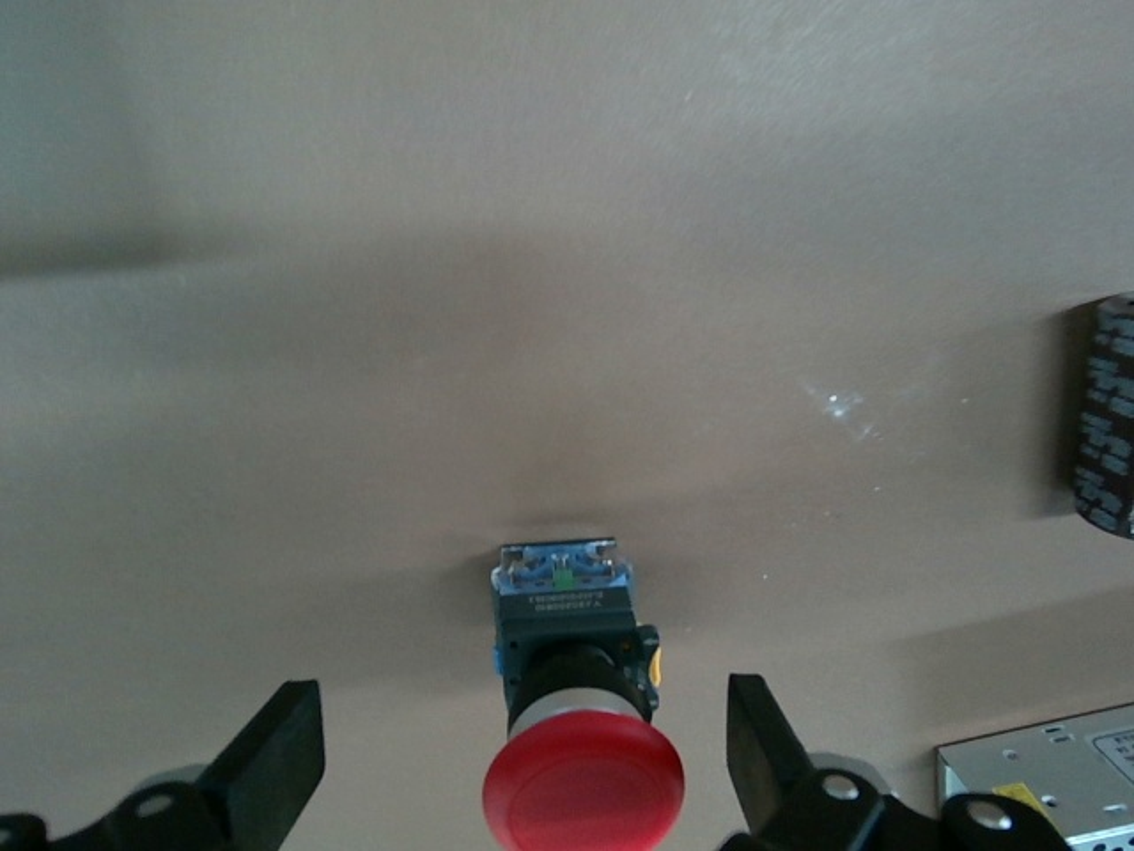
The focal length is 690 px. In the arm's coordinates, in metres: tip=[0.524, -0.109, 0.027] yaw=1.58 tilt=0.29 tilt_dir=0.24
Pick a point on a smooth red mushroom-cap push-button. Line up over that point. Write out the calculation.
Smooth red mushroom-cap push-button: at (582, 798)
Where the gripper would land: (529, 692)
Offset right in the image ≈ 0.010 m
Offset up in the image ≈ 0.009 m, after correcting for the viewing angle (in raw pixels, the point is below the landing spot)
Image right, in the arm's axes = (cos(yaw), sin(yaw)) = (cos(1.58), sin(1.58)) = (-0.009, 1.000)
Image up, in the arm's axes = (-sin(yaw), cos(yaw)) = (-1.000, -0.009)
Move = offset right * image right + offset up * image up = 0.010 * (-0.009, 1.000) + 0.009 * (-1.000, -0.009) = (-0.009, 0.010) m
New position = tip + move = (0.524, -0.109) + (-0.009, 0.010) = (0.515, -0.099) m
Distance to move = sqrt((-0.009)^2 + 0.010^2) = 0.013 m
Lined up before the move (within 0.02 m)? 0.013 < 0.02, so yes
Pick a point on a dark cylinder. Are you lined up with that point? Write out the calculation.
Dark cylinder: at (1108, 415)
Where the gripper would land: (529, 692)
Offset right in the image ≈ 0.155 m
Offset up in the image ≈ 0.054 m
Image right, in the arm's axes = (cos(yaw), sin(yaw)) = (cos(1.58), sin(1.58)) = (-0.009, 1.000)
Image up, in the arm's axes = (-sin(yaw), cos(yaw)) = (-1.000, -0.009)
Move = offset right * image right + offset up * image up = 0.155 * (-0.009, 1.000) + 0.054 * (-1.000, -0.009) = (-0.055, 0.155) m
New position = tip + move = (0.524, -0.109) + (-0.055, 0.155) = (0.469, 0.046) m
Distance to move = sqrt((-0.055)^2 + 0.155^2) = 0.164 m
Lined up (within 0.02 m)? 0.164 >= 0.02, so no
